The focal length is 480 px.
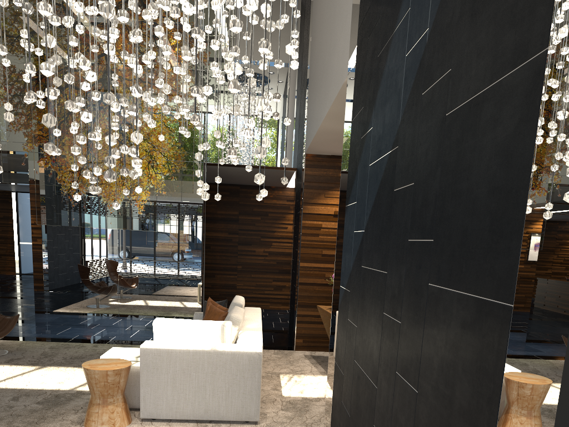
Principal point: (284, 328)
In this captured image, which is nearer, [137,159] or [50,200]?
[137,159]

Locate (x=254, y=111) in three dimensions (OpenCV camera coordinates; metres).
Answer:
(-0.48, -3.51, 7.76)

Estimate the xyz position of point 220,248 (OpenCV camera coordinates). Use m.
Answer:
(-1.47, -1.83, 10.99)

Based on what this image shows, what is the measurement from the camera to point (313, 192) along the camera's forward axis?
22.0 ft

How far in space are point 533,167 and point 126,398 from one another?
3945 mm

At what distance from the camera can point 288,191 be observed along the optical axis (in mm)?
10853

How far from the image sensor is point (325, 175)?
6.68 m

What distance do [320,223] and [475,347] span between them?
18.6 ft

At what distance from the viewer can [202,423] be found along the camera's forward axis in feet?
13.7

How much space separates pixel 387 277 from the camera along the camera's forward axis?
2219mm

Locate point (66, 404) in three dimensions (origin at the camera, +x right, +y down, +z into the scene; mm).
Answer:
(-2022, 704, 4453)

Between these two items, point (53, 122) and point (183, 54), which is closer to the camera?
point (53, 122)

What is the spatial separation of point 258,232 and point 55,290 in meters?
4.63

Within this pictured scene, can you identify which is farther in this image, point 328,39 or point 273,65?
point 273,65

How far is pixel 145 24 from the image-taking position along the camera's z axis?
6613 mm

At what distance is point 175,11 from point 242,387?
2.97m

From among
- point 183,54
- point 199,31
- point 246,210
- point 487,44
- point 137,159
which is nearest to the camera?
point 487,44

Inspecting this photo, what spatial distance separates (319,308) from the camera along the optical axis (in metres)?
6.69

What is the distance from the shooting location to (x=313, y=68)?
5.88 metres

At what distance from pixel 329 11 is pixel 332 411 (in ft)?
12.5

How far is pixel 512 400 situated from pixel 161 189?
672 cm

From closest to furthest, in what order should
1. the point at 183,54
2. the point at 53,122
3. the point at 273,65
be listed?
the point at 53,122 < the point at 183,54 < the point at 273,65

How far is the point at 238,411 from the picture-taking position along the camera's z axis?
4147mm
